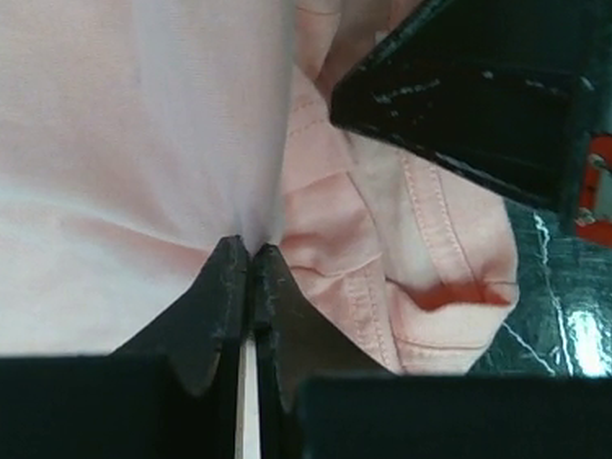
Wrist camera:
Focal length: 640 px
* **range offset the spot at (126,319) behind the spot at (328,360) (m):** 0.145
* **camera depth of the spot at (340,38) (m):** 0.191
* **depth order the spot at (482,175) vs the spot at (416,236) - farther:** spot at (416,236)
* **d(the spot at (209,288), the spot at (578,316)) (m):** 0.165
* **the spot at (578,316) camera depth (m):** 0.230
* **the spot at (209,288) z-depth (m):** 0.110
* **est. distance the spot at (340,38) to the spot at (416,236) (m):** 0.068
